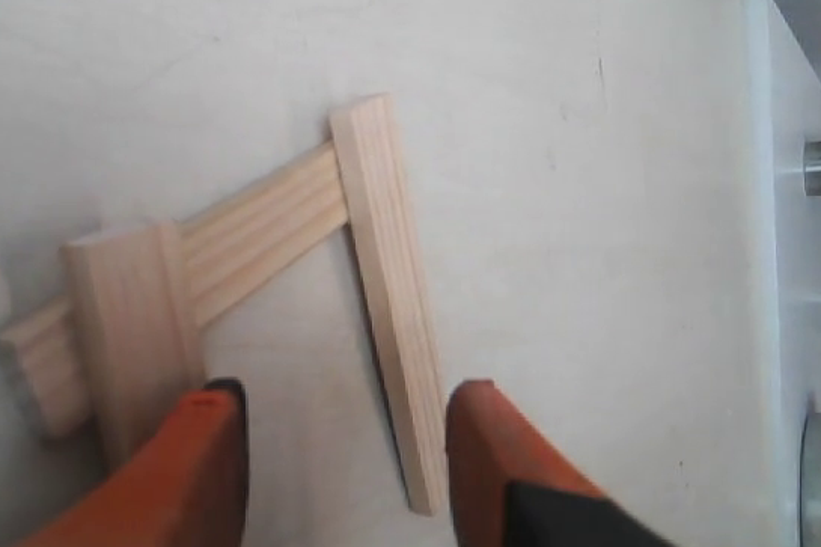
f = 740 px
Comparing the side stick at (x=393, y=299) and the cross stick at (x=261, y=231), the smaller distance from the camera belongs to the cross stick.
The real-world length of the side stick at (x=393, y=299) comes to approximately 11cm.
The cross stick at (x=261, y=231) lies at a distance from the side stick at (x=393, y=299) of about 5cm.
